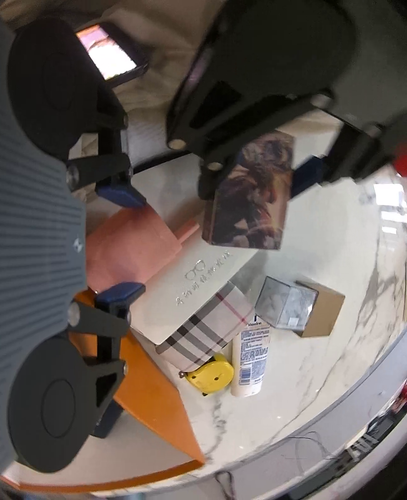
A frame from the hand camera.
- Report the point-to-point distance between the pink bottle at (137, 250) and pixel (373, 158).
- 16.1 cm
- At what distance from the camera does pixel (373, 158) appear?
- 10.1 cm
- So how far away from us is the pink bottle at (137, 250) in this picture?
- 15.2 cm
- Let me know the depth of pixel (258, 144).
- 14.0 cm
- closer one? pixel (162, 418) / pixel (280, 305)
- pixel (162, 418)
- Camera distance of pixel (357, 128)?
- 7.7 cm
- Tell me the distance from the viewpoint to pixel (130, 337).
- 20.9 cm
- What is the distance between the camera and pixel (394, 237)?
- 33.1 cm
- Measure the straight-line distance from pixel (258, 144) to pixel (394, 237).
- 39.4 cm
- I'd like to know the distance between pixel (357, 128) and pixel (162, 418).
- 22.0 cm
